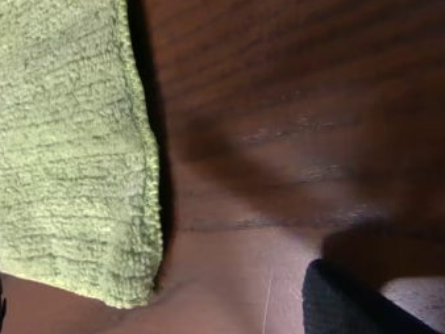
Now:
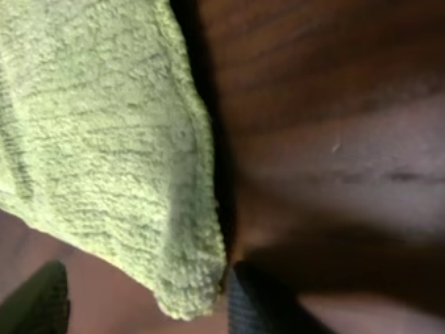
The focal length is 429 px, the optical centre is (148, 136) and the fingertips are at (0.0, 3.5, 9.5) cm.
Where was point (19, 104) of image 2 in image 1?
out of view
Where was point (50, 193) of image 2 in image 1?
[0, 220]
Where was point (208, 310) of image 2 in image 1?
[145, 301]
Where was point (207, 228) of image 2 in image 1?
[151, 226]
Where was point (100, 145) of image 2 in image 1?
[59, 173]
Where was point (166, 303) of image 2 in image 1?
[113, 293]
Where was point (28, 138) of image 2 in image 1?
out of view
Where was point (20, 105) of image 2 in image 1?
out of view
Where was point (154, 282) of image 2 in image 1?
[98, 287]
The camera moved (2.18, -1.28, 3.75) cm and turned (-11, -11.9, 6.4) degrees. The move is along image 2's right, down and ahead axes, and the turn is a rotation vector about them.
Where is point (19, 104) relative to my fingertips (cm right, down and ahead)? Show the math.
Same point in image 1: out of view, so can't triangulate
Depth ≈ 16.5 cm
Right of the camera = (x - centre x) · depth / focal length = (19 - 148) · 16.5 / 429 = -5.0 cm
Down from the camera = (y - centre y) · depth / focal length = (104 - 136) · 16.5 / 429 = -1.2 cm
From the fingertips = (right, down, depth) - fingertips = (-5.0, -1.2, 16.5) - (0.0, 3.5, 9.5) = (-5.0, -4.7, 7.0) cm
Is that point where the fingertips would close? no
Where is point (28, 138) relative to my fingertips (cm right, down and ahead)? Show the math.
Same point in image 1: out of view, so can't triangulate
Depth ≈ 16.9 cm
Right of the camera = (x - centre x) · depth / focal length = (28 - 148) · 16.9 / 429 = -4.7 cm
Down from the camera = (y - centre y) · depth / focal length = (138 - 136) · 16.9 / 429 = 0.1 cm
From the fingertips = (right, down, depth) - fingertips = (-4.7, 0.1, 16.9) - (0.0, 3.5, 9.5) = (-4.7, -3.4, 7.4) cm
Is that point where the fingertips would close? no
